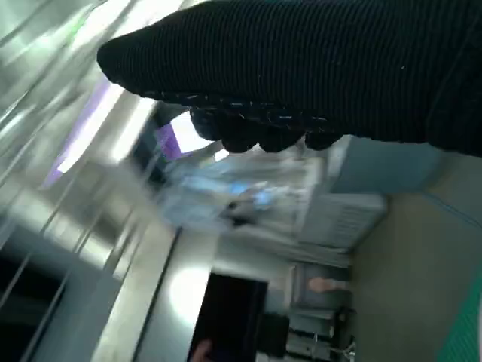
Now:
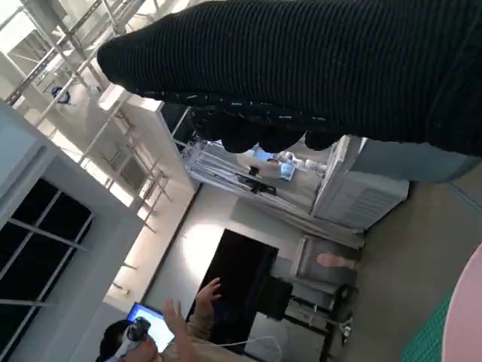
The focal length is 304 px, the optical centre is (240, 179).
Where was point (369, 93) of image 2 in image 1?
on the gripper
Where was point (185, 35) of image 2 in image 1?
on the gripper
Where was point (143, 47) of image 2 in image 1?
on the gripper
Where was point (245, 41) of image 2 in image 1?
moved
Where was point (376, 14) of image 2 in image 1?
on the gripper
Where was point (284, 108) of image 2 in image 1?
on the gripper
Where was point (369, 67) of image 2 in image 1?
on the gripper
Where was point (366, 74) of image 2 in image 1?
on the gripper
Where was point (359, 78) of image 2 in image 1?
on the gripper
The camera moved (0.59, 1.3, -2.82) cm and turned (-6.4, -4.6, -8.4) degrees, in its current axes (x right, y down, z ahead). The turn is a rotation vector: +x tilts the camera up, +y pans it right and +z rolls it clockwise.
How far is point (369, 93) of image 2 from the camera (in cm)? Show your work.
Match in image 1: it moves with the camera, so can't triangulate
Depth by eye ≈ 6.7 cm
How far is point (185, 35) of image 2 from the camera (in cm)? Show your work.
Match in image 1: it moves with the camera, so can't triangulate
Depth by eye ≈ 8.0 cm
